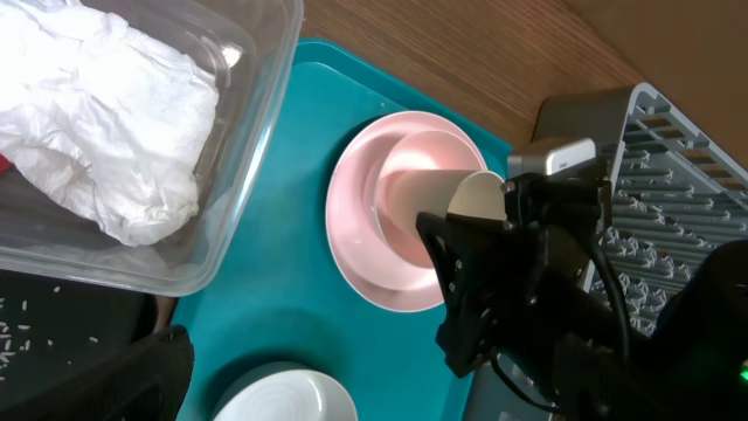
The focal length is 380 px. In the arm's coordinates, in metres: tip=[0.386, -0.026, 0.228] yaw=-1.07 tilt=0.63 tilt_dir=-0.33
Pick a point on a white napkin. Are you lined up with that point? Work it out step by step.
White napkin: at (110, 98)
Spot straight below the gripper: (234, 242)
Error right in the picture ~ -0.076 m
Error up in the picture ~ 0.095 m
Picture right, in the arm's axes = (cos(yaw), sin(yaw)) = (cos(-1.07), sin(-1.07)) = (0.480, -0.877)
Picture up, in the arm's axes = (-sin(yaw), cos(yaw)) = (0.877, 0.480)
Move = error right * picture right + error up * picture up = -0.076 * (0.480, -0.877) + 0.095 * (0.877, 0.480) = (0.047, 0.112) m
Target = tip + move = (0.386, -0.026) + (0.047, 0.112) = (0.433, 0.086) m
Distance to move = sqrt(0.047**2 + 0.112**2) = 0.121 m
Lined up (within 0.02 m)? 0.121 >= 0.02, so no
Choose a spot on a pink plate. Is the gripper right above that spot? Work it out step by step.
Pink plate: at (399, 285)
Spot straight below the gripper: (234, 242)
Error right in the picture ~ 0.148 m
Error up in the picture ~ -0.049 m
Picture right, in the arm's axes = (cos(yaw), sin(yaw)) = (cos(-1.07), sin(-1.07)) = (0.480, -0.877)
Picture up, in the arm's axes = (-sin(yaw), cos(yaw)) = (0.877, 0.480)
Move = error right * picture right + error up * picture up = 0.148 * (0.480, -0.877) + (-0.049) * (0.877, 0.480) = (0.028, -0.153) m
Target = tip + move = (0.386, -0.026) + (0.028, -0.153) = (0.414, -0.179) m
Distance to move = sqrt(0.028**2 + (-0.153)**2) = 0.156 m
Lined up (within 0.02 m)? 0.156 >= 0.02, so no
